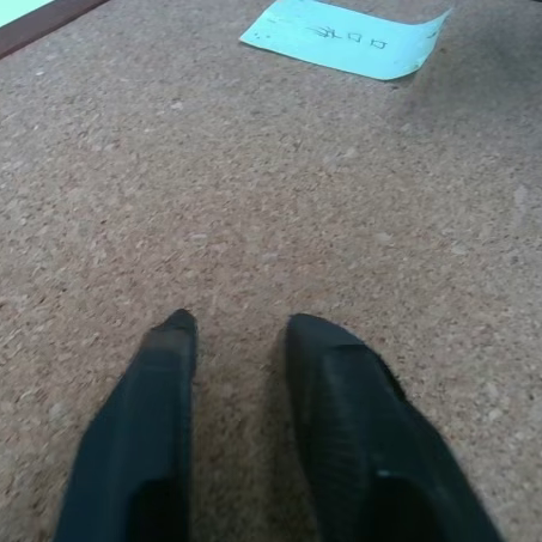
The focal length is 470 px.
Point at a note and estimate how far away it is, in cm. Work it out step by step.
Pixel: (310, 30)
Opposite edges: (246, 32), (433, 46)
Size in the image = √((433 − 246)² + (46 − 32)²) = 188 px
Physical size ≈ 7.6 cm
Distance from the camera = focal length × physical size ÷ size in the image = 470 × 7.6 ÷ 188 = 19.0 cm
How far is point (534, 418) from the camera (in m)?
0.095
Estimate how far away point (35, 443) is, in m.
0.092
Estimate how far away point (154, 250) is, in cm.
12.3
